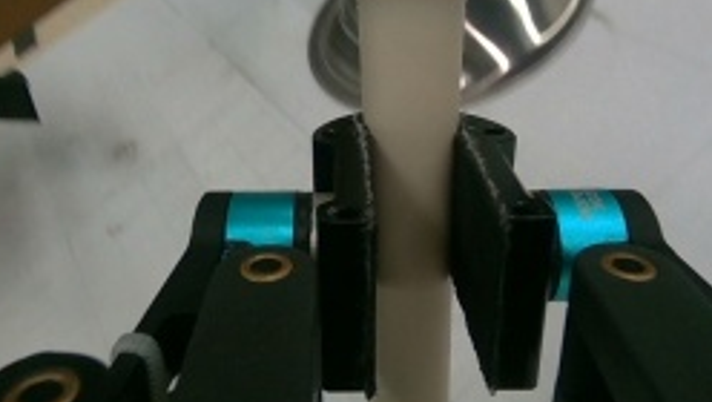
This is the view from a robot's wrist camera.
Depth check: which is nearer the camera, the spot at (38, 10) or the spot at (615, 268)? the spot at (615, 268)
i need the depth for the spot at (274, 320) 2.4 inches
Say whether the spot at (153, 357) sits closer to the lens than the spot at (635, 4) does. yes
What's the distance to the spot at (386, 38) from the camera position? 3.2 inches
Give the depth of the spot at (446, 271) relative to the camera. 3.9 inches
